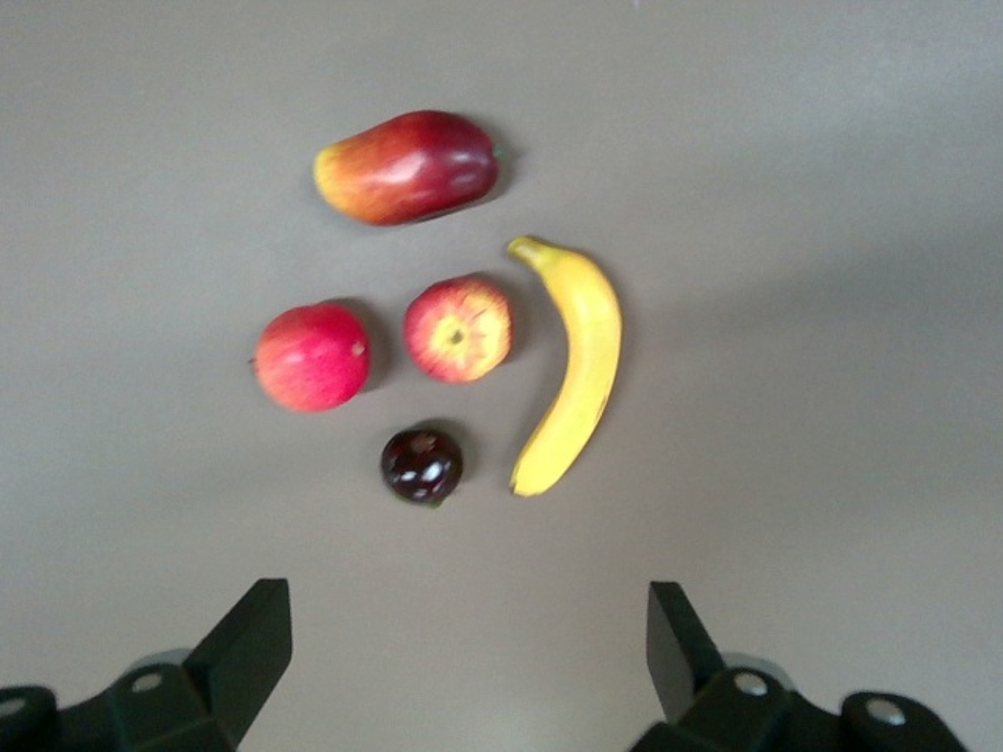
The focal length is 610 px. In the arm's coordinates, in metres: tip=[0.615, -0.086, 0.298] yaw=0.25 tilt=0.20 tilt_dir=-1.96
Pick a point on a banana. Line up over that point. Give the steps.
Banana: at (572, 368)
Spot straight below the gripper: (541, 365)
Gap right in the image ≈ 0.024 m
Gap up in the image ≈ 0.006 m
Image right, in the arm's axes = (cos(yaw), sin(yaw)) = (cos(0.25), sin(0.25)) = (0.969, 0.247)
Image up, in the arm's axes = (-sin(yaw), cos(yaw)) = (-0.247, 0.969)
Move = gap right · image right + gap up · image up = 0.024 · (0.969, 0.247) + 0.006 · (-0.247, 0.969) = (0.022, 0.012) m
Target = tip + move = (0.615, -0.086) + (0.022, 0.012) = (0.637, -0.074) m
Distance to move = √(0.022² + 0.012²) = 0.025 m
Lined up before the move (within 0.02 m)? 0.025 ≥ 0.02, so no
